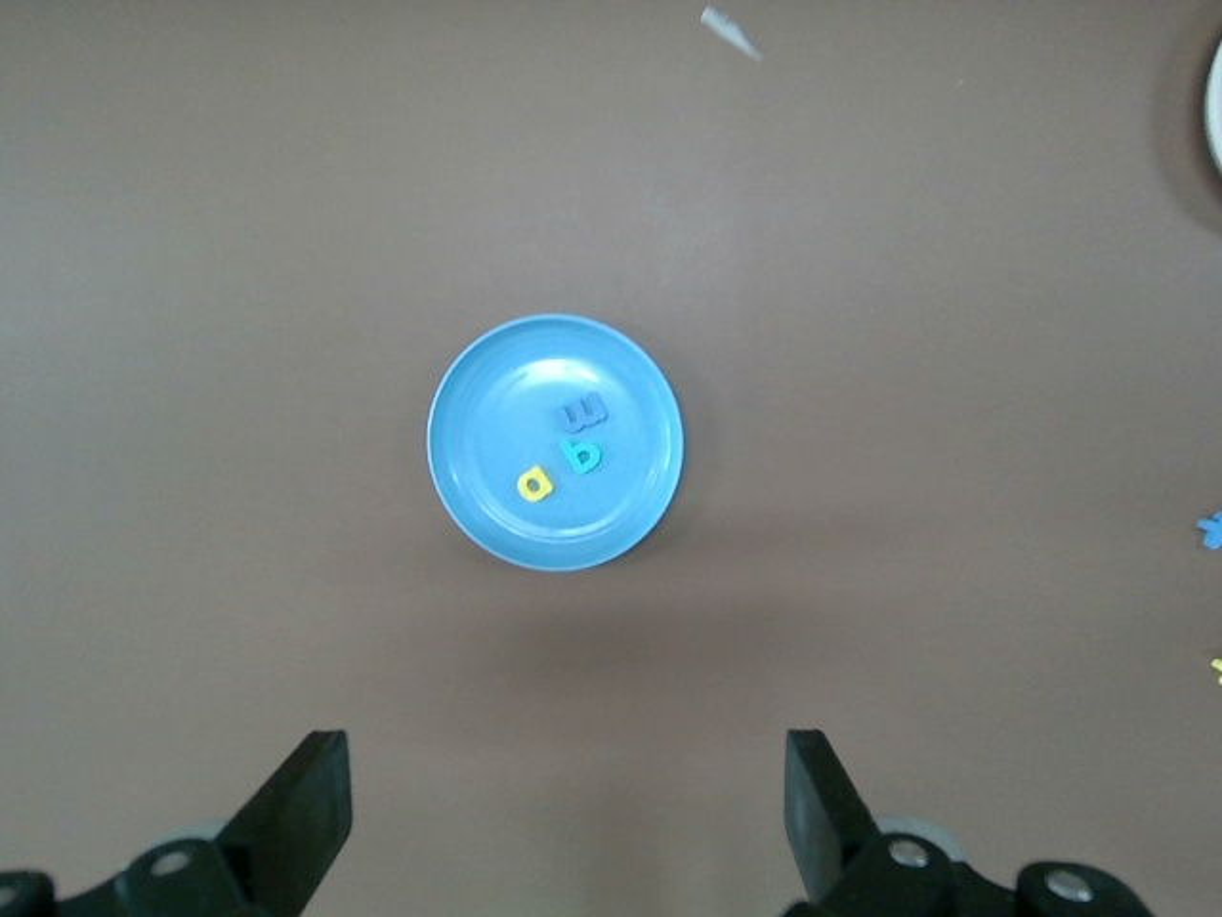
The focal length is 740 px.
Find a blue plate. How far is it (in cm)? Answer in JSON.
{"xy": [554, 419], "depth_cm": 58.3}
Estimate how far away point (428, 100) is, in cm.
55.9
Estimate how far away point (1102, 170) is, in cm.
54.7
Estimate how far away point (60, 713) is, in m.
0.644
